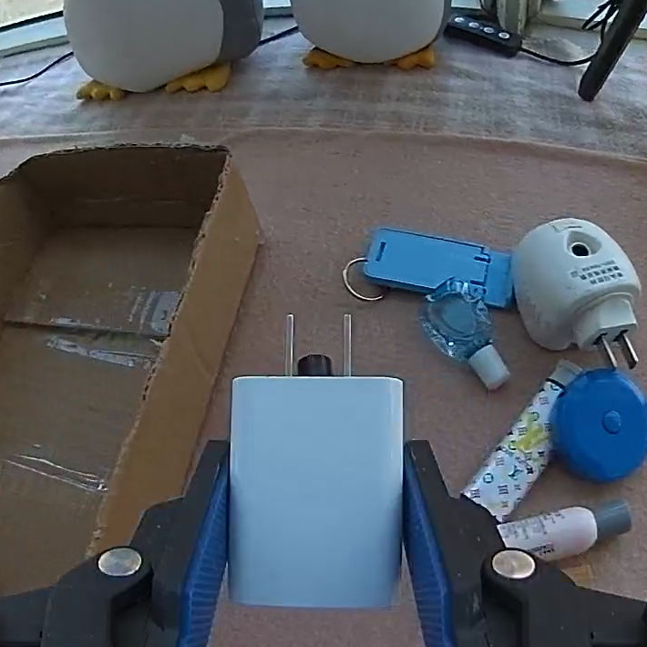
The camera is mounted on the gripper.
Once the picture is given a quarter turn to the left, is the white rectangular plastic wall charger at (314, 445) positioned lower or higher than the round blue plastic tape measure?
lower
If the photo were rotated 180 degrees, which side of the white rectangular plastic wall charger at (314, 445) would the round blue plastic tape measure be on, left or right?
left
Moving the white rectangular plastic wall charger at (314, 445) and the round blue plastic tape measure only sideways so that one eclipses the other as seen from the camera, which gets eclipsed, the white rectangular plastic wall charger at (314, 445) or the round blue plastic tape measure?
the round blue plastic tape measure
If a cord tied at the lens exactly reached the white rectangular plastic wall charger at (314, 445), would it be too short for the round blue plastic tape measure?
yes
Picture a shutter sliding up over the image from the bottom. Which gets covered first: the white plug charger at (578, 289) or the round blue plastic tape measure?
the round blue plastic tape measure
